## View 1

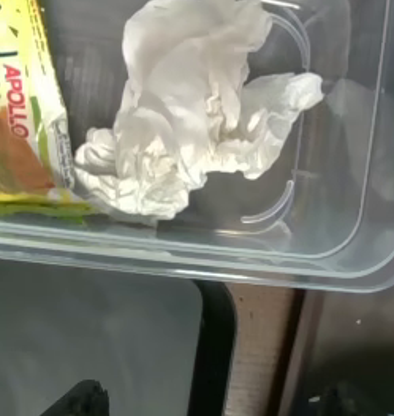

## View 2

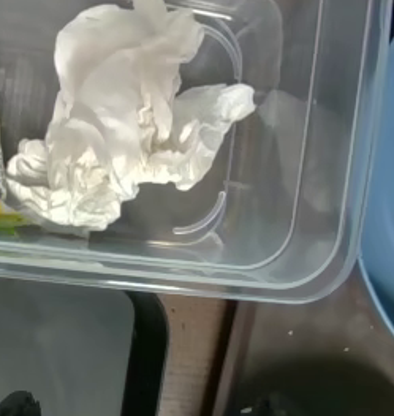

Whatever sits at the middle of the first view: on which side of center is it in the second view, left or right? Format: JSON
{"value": "left"}
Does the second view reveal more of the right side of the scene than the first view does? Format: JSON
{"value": "yes"}
